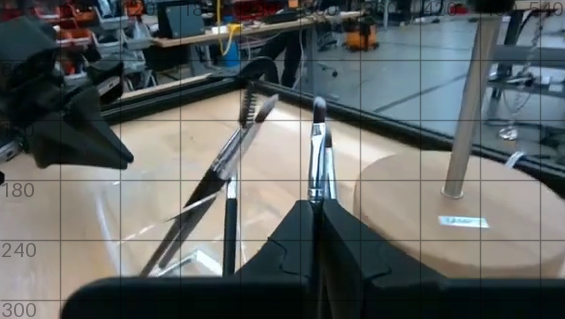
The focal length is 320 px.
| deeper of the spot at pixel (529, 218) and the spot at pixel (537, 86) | the spot at pixel (537, 86) |
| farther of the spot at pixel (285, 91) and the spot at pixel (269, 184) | the spot at pixel (285, 91) |
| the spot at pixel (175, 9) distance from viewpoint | 195 centimetres |
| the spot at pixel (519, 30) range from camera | 243 centimetres |
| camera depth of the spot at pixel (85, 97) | 29 centimetres |
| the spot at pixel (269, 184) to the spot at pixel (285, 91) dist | 25 centimetres |
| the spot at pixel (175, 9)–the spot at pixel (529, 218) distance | 217 centimetres |
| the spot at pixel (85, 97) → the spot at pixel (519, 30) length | 310 centimetres |
